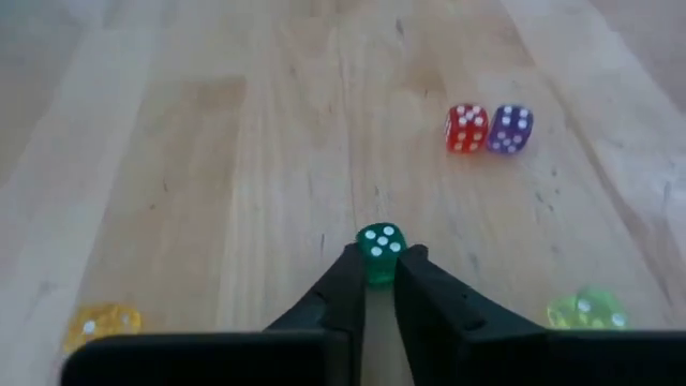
**Suppose the image is rotated 180 degrees. Which of the red die @ x=467, y=117 or the small translucent green die @ x=590, y=310 would end up nearer the top edge?**
the small translucent green die

**Mirror this picture across its vertical midline: is the red die @ x=467, y=117 now left or right of centre?**
left

**If the red die @ x=467, y=117 and the small translucent green die @ x=590, y=310 were both pushed leftward across the camera's view, which of the red die @ x=467, y=117 or the small translucent green die @ x=590, y=310 would be in the lead?**
the red die

